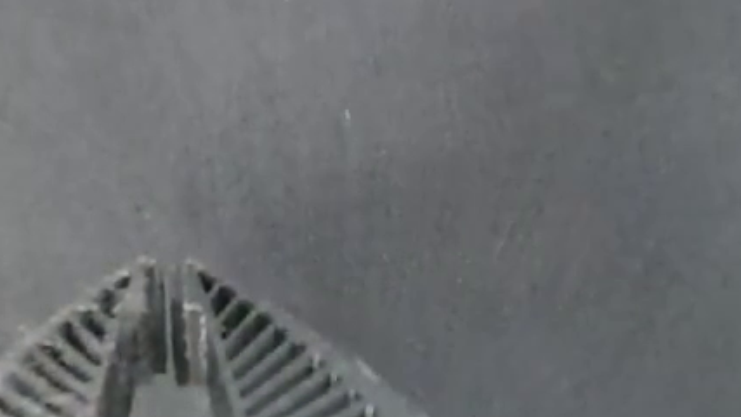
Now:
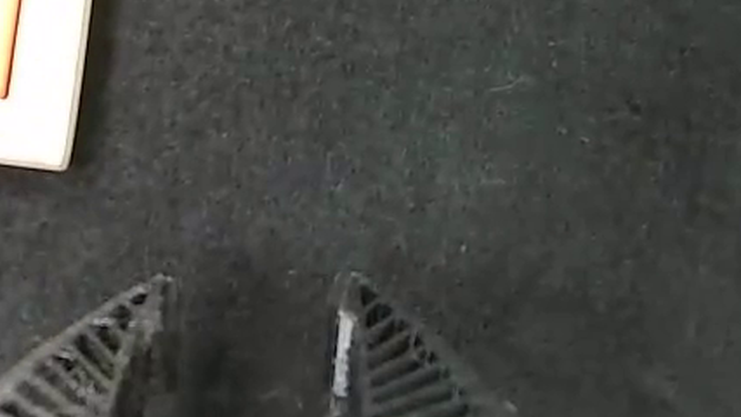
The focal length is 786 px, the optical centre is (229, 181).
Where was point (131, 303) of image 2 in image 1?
on the gripper
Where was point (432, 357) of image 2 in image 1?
on the gripper
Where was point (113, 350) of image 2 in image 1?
on the gripper
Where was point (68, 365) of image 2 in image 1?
on the gripper
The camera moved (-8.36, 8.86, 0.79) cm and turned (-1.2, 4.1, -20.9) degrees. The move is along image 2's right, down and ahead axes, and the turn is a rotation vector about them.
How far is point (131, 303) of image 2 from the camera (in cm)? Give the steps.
In image 1: it moves with the camera, so can't triangulate
Depth ≈ 11.8 cm
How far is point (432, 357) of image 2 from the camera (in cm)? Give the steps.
In image 1: it moves with the camera, so can't triangulate
Depth ≈ 10.7 cm
